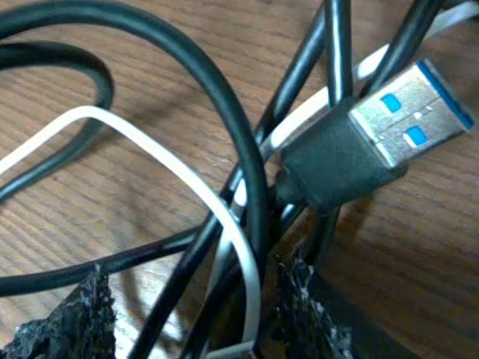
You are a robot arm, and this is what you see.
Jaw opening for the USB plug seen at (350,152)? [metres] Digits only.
0.017

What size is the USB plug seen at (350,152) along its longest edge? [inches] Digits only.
1.5

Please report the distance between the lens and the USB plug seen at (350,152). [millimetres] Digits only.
78

